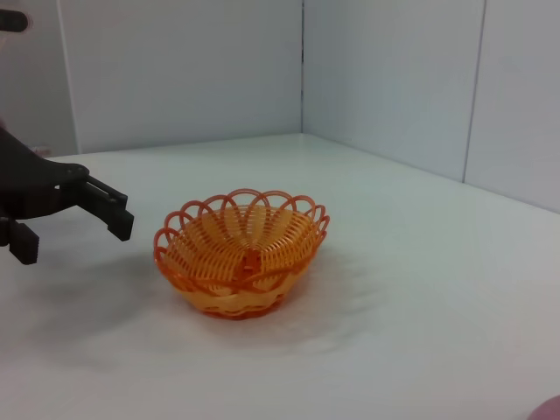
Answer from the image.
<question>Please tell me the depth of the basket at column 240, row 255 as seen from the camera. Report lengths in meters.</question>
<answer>Roughly 0.412 meters.</answer>
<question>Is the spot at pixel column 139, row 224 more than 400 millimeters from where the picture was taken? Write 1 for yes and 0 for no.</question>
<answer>1</answer>
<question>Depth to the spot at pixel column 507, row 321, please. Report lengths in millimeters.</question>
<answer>I'd say 355 millimeters.</answer>
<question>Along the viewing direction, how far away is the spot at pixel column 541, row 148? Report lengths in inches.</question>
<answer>22.1 inches or so.</answer>
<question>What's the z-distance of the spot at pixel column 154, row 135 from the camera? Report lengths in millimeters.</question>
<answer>About 866 millimeters.</answer>
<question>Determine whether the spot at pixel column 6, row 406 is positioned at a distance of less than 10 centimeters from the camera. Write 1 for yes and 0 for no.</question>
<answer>0</answer>
